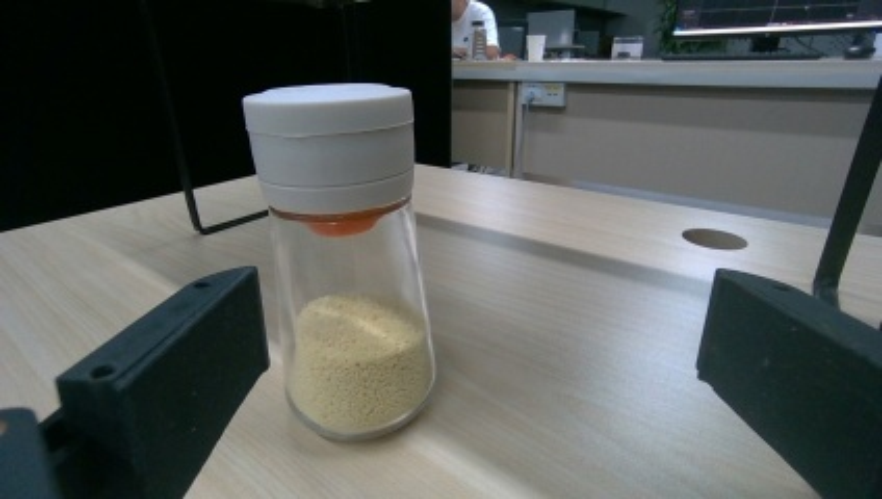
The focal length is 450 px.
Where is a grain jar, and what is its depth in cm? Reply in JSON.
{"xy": [348, 281], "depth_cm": 15.1}
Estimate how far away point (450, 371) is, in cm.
22.9
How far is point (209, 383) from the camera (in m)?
0.075
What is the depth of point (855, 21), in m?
1.535
